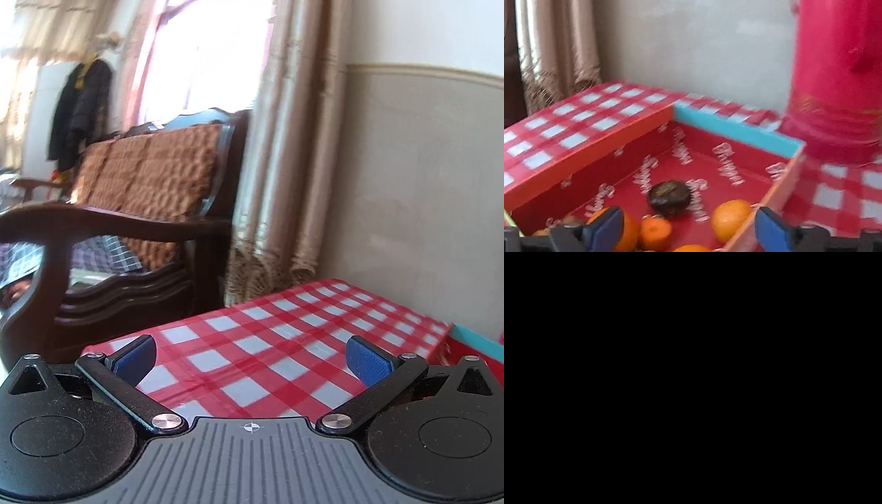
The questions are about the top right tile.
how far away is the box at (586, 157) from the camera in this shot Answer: About 11.0 inches.
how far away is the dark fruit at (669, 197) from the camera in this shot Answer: About 10.4 inches.
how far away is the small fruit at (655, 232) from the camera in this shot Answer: About 9.2 inches.
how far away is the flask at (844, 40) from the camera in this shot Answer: About 11.1 inches.
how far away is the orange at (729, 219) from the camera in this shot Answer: About 9.1 inches.
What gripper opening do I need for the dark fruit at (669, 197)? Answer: About 1.6 inches.
